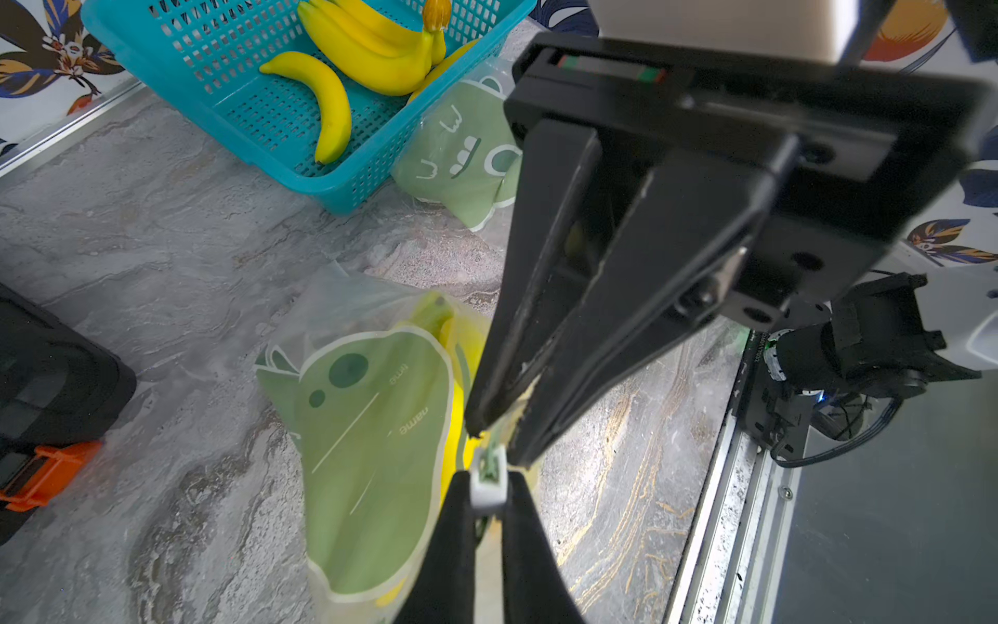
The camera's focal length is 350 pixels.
**How distant is the small white plastic zip slider at column 489, row 480 from the gripper fingertips (centimetres)? Format: JSON**
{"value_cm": 1.1}

